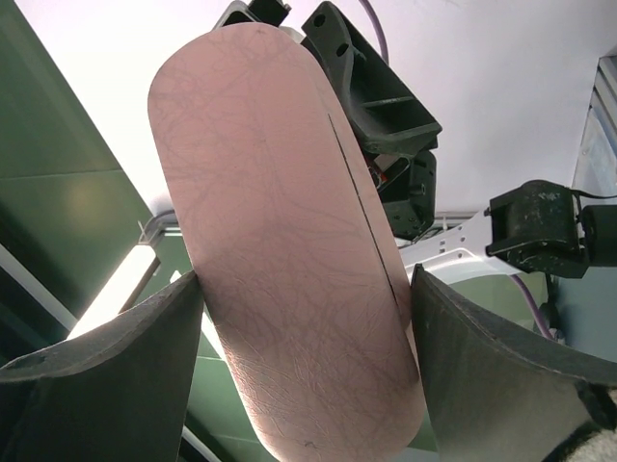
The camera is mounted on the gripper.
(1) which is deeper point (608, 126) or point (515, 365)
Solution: point (608, 126)
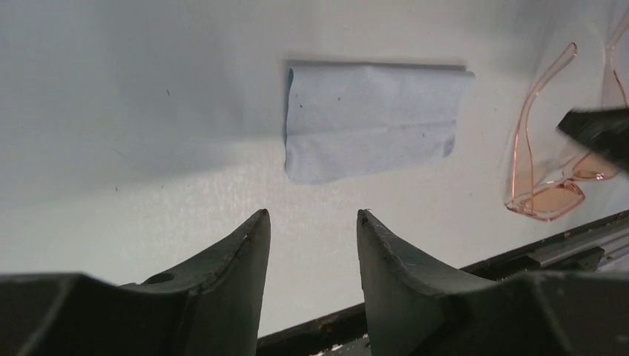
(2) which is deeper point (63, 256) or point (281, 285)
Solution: point (281, 285)
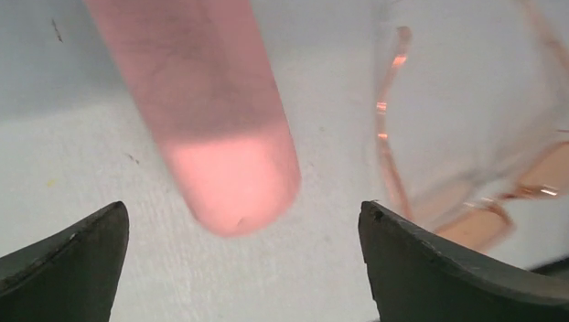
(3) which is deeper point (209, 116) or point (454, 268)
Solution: point (209, 116)
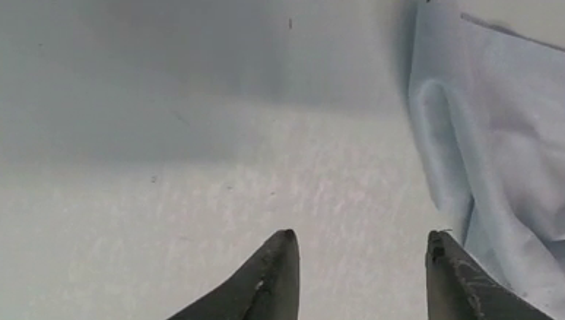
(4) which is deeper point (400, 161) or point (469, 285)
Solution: point (400, 161)
